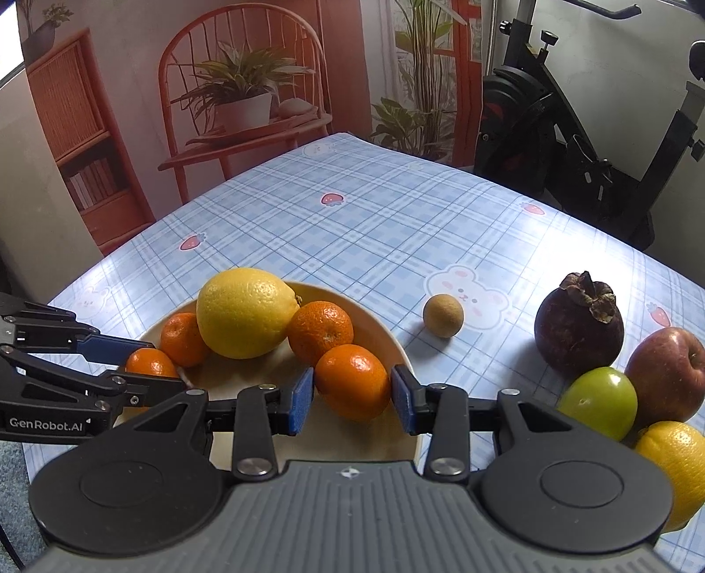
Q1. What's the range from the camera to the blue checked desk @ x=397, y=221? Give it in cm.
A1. 30.3 centimetres

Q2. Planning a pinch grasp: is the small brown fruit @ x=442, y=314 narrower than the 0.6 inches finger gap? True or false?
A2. false

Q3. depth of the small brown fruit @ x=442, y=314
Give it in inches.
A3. 7.6 inches

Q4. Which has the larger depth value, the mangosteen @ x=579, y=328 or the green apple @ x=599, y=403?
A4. the mangosteen

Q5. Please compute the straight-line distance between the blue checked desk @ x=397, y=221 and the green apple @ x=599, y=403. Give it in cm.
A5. 23.2 centimetres

